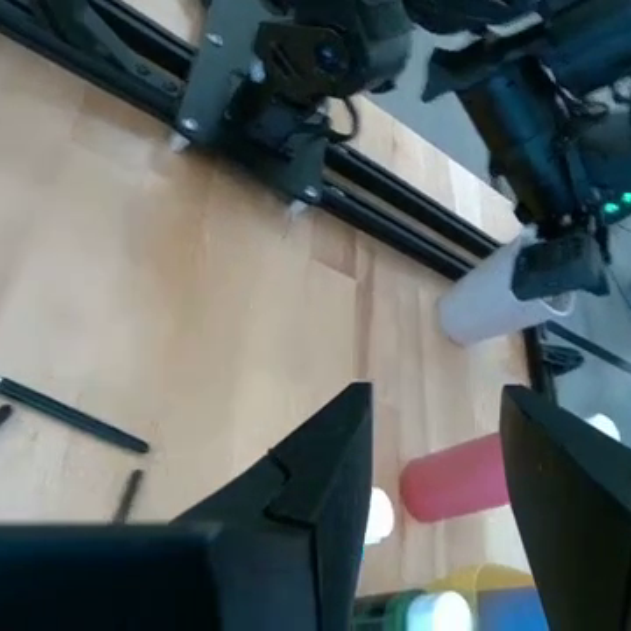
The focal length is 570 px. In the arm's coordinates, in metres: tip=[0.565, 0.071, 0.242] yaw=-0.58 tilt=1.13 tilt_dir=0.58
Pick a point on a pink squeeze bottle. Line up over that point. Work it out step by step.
Pink squeeze bottle: at (449, 481)
Going straight down, the gripper lands at: (68, 588)
Error right in the picture: about 0.215 m
Error up in the picture: about 0.087 m
Picture right, in the arm's axes = (cos(yaw), sin(yaw)) = (cos(-0.58), sin(-0.58)) = (0.836, -0.548)
Picture up, in the arm's axes = (-sin(yaw), cos(yaw)) = (0.548, 0.836)
Move = error right * picture right + error up * picture up = 0.215 * (0.836, -0.548) + 0.087 * (0.548, 0.836) = (0.227, -0.045) m
Goal = tip + move = (0.565, 0.071) + (0.227, -0.045) = (0.792, 0.026) m
Distance to move = sqrt(0.227^2 + (-0.045)^2) = 0.231 m
Lined up already (within 0.02 m)? 0.231 >= 0.02, so no
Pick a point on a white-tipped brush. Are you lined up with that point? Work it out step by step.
White-tipped brush: at (7, 395)
Going straight down, the gripper lands at: (68, 588)
Error right in the picture: about -0.056 m
Error up in the picture: about 0.082 m
Picture right, in the arm's axes = (cos(yaw), sin(yaw)) = (cos(-0.58), sin(-0.58)) = (0.836, -0.548)
Picture up, in the arm's axes = (-sin(yaw), cos(yaw)) = (0.548, 0.836)
Move = error right * picture right + error up * picture up = -0.056 * (0.836, -0.548) + 0.082 * (0.548, 0.836) = (-0.002, 0.099) m
Goal = tip + move = (0.565, 0.071) + (-0.002, 0.099) = (0.563, 0.170) m
Distance to move = sqrt((-0.002)^2 + 0.099^2) = 0.099 m
Lined up (within 0.02 m)? 0.099 >= 0.02, so no
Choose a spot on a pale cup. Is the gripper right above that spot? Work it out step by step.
Pale cup: at (484, 302)
Going straight down, the gripper lands at: (68, 588)
Error right in the picture: about 0.261 m
Error up in the picture: about 0.258 m
Picture right, in the arm's axes = (cos(yaw), sin(yaw)) = (cos(-0.58), sin(-0.58)) = (0.836, -0.548)
Picture up, in the arm's axes = (-sin(yaw), cos(yaw)) = (0.548, 0.836)
Move = error right * picture right + error up * picture up = 0.261 * (0.836, -0.548) + 0.258 * (0.548, 0.836) = (0.360, 0.073) m
Goal = tip + move = (0.565, 0.071) + (0.360, 0.073) = (0.925, 0.144) m
Distance to move = sqrt(0.360^2 + 0.073^2) = 0.367 m
Lined up (within 0.02 m)? 0.367 >= 0.02, so no
